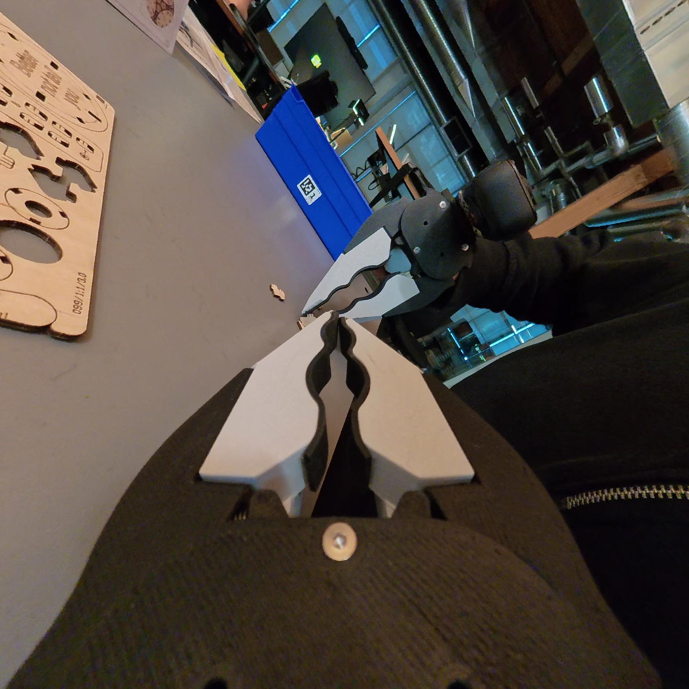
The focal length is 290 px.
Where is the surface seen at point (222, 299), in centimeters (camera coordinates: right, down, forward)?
(-7.9, -2.9, 18.7)

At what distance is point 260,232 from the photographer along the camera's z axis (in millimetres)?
303

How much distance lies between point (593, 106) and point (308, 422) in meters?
3.451

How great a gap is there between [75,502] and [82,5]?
37.2 centimetres

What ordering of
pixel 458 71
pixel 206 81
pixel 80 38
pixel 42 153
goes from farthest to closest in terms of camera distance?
pixel 458 71 → pixel 206 81 → pixel 80 38 → pixel 42 153

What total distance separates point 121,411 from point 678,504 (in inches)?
9.40

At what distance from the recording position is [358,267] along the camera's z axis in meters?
0.250

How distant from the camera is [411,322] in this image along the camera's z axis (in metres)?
2.523

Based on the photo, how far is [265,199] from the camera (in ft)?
1.228

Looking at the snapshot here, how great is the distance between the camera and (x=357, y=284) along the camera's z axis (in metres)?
0.524

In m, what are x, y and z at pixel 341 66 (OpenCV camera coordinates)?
(-0.053, -4.793, 4.979)

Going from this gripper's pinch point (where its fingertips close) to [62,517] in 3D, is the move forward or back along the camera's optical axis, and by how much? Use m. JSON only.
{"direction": "back", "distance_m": 0.076}

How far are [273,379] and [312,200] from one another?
507 millimetres

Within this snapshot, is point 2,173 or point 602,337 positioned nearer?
point 2,173

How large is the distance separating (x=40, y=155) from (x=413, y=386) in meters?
0.185

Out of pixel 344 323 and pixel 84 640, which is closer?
pixel 84 640

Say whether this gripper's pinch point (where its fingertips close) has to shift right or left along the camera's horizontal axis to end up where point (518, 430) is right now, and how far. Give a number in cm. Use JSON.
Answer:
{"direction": "right", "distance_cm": 13.0}

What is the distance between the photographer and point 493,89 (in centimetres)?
376.9

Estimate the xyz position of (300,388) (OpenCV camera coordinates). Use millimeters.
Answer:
(-13, 13, 88)

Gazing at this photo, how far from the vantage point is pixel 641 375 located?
185 mm

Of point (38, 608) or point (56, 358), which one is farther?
point (56, 358)

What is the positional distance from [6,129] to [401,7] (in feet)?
24.145

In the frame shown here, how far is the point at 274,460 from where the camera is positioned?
0.067 meters

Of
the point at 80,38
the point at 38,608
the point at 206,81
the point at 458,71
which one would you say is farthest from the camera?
the point at 458,71

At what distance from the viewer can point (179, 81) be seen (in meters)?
0.327

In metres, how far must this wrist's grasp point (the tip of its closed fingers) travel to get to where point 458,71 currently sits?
5.877

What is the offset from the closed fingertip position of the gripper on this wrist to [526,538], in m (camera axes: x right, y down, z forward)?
(0.034, 0.051, -0.098)
